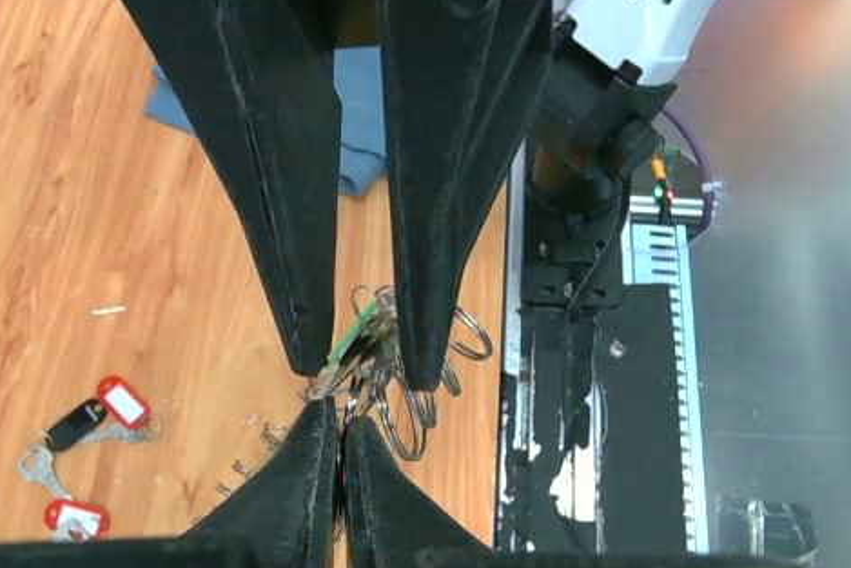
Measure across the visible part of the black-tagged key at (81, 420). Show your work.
Real span ≈ 4.7 cm
Endpoints: (47, 447), (102, 405)
Apparent span = √((102 − 47)² + (447 − 405)²) = 69 px
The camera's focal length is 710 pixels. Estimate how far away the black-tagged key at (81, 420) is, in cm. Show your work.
Depth = focal length × real span / apparent span = 710 × 4.7 / 69 = 48.4 cm
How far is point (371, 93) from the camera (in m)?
0.574
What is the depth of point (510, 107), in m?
0.147
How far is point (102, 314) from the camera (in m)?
0.539
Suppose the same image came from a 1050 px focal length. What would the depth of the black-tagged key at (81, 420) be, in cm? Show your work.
Depth = focal length × real span / apparent span = 1050 × 4.7 / 69 = 71.5 cm
